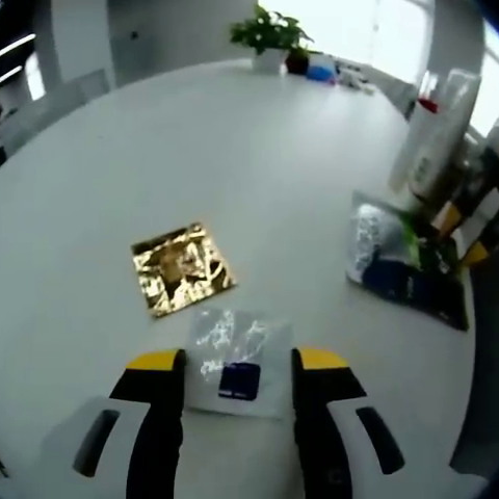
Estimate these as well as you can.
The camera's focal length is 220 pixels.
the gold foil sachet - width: 63 mm
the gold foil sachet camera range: 156 mm
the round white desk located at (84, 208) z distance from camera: 200 mm
